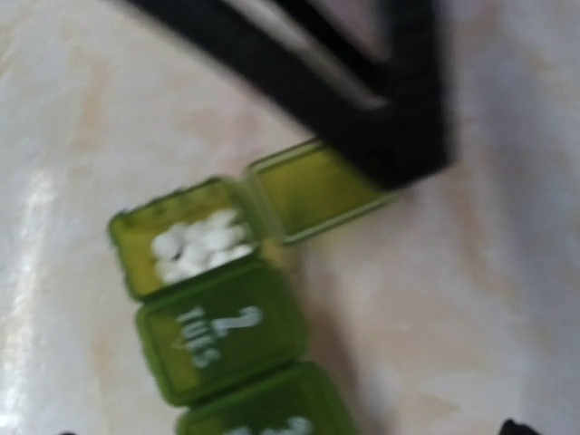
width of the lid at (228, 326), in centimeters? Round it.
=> 3 centimeters.
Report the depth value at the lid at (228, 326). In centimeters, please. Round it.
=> 11 centimeters.
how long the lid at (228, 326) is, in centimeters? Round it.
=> 4 centimeters.
